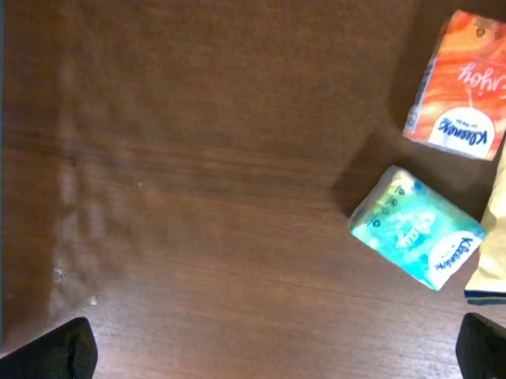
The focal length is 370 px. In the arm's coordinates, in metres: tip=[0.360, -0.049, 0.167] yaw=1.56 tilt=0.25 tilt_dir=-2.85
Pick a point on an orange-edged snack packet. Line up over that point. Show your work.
Orange-edged snack packet: pixel (481, 62)
Spot straight below the gripper: (297, 199)
Error right in the picture: about 0.105 m
Error up in the picture: about 0.090 m
Picture right, in the arm's axes = (cos(yaw), sin(yaw)) = (cos(1.56), sin(1.56)) = (0.011, 1.000)
Picture up, in the arm's axes = (-sin(yaw), cos(yaw)) = (-1.000, 0.011)
Move = error right * picture right + error up * picture up = 0.105 * (0.011, 1.000) + 0.090 * (-1.000, 0.011) = (-0.089, 0.106) m
Target = tip + move = (0.360, -0.049) + (-0.089, 0.106) = (0.271, 0.057) m
Length of the move = sqrt((-0.089)^2 + 0.106^2) = 0.138 m
Already lined up (within 0.02 m)? 0.138 >= 0.02, so no
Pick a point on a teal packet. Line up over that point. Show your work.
Teal packet: pixel (406, 222)
Spot straight below the gripper: (297, 199)
Error right in the picture: about 0.071 m
Error up in the picture: about -0.007 m
Picture right, in the arm's axes = (cos(yaw), sin(yaw)) = (cos(1.56), sin(1.56)) = (0.011, 1.000)
Picture up, in the arm's axes = (-sin(yaw), cos(yaw)) = (-1.000, 0.011)
Move = error right * picture right + error up * picture up = 0.071 * (0.011, 1.000) + (-0.007) * (-1.000, 0.011) = (0.008, 0.071) m
Target = tip + move = (0.360, -0.049) + (0.008, 0.071) = (0.368, 0.022) m
Length of the move = sqrt(0.008^2 + 0.071^2) = 0.071 m
Already lined up (within 0.02 m)? 0.071 >= 0.02, so no
